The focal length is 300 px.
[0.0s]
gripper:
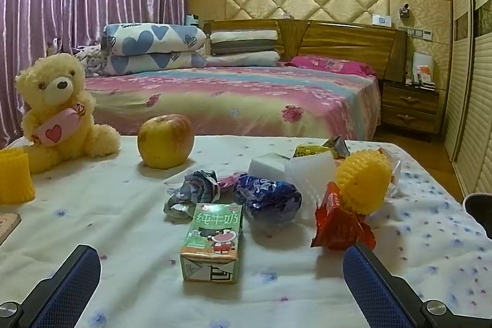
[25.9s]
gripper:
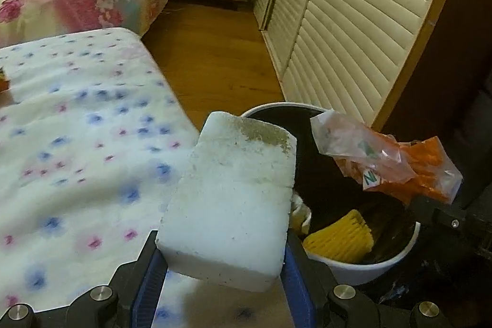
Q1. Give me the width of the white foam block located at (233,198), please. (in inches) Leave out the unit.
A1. 1.9

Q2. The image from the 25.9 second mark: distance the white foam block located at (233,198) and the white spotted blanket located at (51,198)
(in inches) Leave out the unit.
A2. 4.8

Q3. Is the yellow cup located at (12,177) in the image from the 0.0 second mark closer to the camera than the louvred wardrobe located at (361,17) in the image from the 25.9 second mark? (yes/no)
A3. yes

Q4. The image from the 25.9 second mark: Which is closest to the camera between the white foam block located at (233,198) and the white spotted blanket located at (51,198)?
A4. white foam block

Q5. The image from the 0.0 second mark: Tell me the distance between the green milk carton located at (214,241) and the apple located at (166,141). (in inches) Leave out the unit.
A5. 9.1

